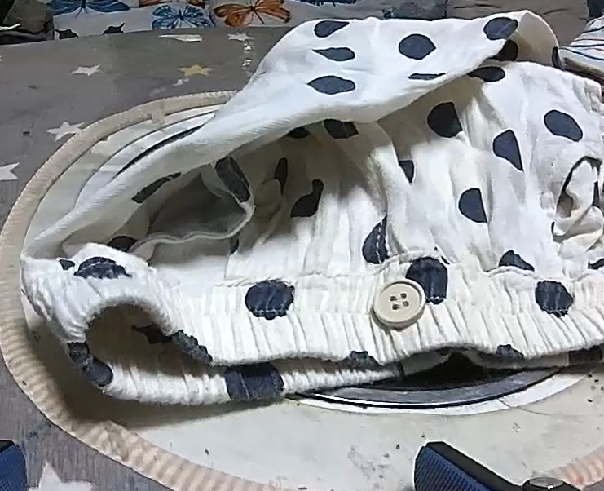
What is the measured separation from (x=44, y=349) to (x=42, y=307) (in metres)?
0.03

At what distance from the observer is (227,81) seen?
1.350ft

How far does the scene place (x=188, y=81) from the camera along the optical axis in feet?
1.34

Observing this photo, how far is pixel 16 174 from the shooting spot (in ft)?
0.93

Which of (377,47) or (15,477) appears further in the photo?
(377,47)

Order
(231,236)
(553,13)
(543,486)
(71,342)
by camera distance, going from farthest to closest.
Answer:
(553,13) → (231,236) → (71,342) → (543,486)

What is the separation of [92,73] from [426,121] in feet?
0.88

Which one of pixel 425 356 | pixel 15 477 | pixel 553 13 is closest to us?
pixel 15 477

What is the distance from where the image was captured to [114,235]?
7.99 inches

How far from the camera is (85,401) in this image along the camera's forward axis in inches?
6.52

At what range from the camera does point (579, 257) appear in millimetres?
236

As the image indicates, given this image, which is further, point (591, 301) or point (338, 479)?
point (591, 301)

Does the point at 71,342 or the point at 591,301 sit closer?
the point at 71,342

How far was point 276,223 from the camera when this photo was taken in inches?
9.13

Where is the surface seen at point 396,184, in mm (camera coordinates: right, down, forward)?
(37, -23, 231)

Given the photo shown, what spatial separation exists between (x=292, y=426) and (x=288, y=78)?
0.14 m

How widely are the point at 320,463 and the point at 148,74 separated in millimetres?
338

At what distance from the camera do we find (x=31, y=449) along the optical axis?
148 mm

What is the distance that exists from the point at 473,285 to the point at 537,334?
0.03 metres

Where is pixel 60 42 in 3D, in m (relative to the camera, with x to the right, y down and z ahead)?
(-0.212, -0.188, 0.496)

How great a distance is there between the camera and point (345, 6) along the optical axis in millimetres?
1824

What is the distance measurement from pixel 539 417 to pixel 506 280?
0.192 ft

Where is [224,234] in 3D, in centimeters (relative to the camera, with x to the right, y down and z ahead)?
(-2.8, -0.4, 21.9)
